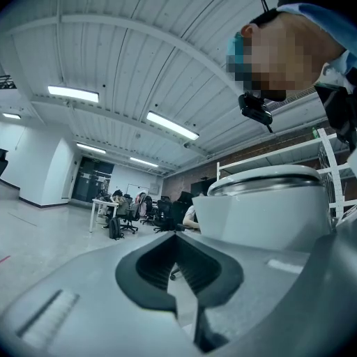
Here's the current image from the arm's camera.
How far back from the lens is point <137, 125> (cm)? Around 237.5 cm.
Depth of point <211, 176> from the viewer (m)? About 3.260 m from the camera.
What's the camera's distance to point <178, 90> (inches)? Estimated at 62.2 in.
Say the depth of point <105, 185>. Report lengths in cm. Approximately 224.4 cm.
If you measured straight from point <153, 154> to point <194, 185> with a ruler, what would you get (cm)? They're about 223.3 cm apart.
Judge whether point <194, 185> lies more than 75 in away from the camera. yes
